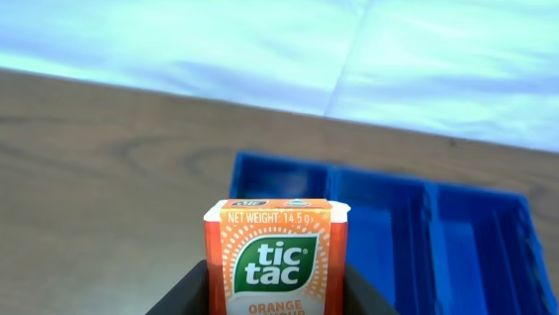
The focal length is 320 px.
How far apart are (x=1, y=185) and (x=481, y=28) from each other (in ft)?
1.760

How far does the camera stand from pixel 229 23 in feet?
1.108

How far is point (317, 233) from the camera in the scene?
76 mm

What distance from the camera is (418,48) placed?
1.116 feet

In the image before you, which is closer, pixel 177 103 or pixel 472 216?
pixel 472 216

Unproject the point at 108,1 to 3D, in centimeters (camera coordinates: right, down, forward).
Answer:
(-18.0, -16.4, 33.2)

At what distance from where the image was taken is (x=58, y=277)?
0.313 meters

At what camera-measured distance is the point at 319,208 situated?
77 millimetres

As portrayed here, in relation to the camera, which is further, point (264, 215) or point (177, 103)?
point (177, 103)

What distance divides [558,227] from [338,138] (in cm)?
29.9

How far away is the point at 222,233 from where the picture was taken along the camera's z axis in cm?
7.6

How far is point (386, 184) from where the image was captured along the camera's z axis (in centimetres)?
33.4

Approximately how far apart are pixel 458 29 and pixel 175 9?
283mm

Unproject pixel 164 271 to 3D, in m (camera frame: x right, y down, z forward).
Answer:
(-0.121, 0.120, 0.329)

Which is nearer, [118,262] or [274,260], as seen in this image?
[274,260]

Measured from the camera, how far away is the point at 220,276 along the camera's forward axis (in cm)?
7.7

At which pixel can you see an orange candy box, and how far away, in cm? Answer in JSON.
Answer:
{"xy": [276, 267], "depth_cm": 7.6}

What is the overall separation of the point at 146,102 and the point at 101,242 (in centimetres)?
19.4
